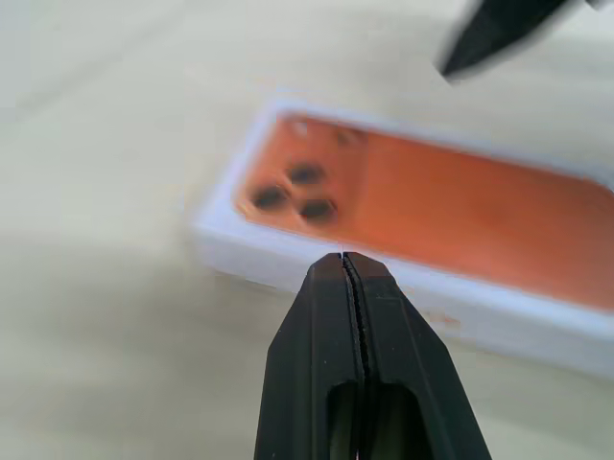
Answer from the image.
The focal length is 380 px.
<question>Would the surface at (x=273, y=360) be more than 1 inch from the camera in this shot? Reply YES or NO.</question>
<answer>YES</answer>
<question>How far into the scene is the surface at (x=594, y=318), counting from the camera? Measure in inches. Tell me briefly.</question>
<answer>That's 4.6 inches.</answer>
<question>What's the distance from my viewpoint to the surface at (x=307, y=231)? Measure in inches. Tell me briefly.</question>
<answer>Roughly 5.3 inches from the viewpoint.</answer>
